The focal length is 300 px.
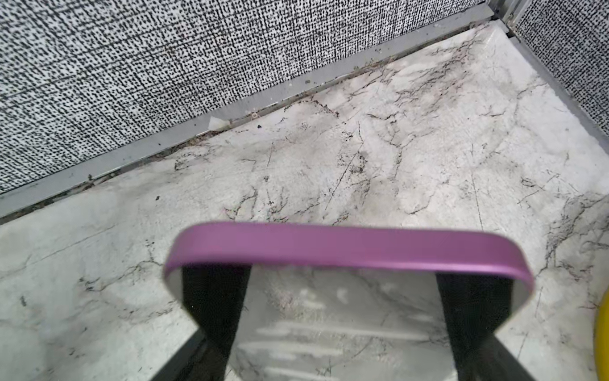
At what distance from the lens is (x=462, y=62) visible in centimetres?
29.6

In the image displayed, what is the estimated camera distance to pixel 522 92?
27.9 centimetres

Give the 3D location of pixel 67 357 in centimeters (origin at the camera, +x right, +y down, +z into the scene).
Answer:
(-16.7, 11.0, 24.6)

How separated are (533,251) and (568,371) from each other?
0.08 m

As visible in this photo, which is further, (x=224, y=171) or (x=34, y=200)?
(x=34, y=200)

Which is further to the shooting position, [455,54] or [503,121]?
[455,54]

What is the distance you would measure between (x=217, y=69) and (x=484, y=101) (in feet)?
0.87

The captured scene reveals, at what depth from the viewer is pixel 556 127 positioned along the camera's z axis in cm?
26.5

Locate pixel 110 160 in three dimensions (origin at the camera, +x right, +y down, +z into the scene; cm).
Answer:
(-18.6, -3.0, 31.4)

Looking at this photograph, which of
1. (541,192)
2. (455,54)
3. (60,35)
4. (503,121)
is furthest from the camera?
(455,54)

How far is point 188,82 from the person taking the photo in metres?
0.29

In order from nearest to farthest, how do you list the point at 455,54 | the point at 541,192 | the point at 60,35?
1. the point at 60,35
2. the point at 541,192
3. the point at 455,54

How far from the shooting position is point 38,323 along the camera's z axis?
0.26 meters

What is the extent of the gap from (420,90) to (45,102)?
1.069 ft

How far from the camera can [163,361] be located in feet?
0.79

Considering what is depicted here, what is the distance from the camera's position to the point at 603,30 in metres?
0.27

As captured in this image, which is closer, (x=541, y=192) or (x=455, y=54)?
(x=541, y=192)

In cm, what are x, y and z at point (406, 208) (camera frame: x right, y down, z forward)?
(9.0, 1.4, 25.6)

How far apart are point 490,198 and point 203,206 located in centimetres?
25.2

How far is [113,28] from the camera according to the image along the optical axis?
0.23m

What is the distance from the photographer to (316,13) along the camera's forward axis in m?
0.28

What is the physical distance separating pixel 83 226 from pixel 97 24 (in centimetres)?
15.2

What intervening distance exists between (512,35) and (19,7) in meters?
0.46
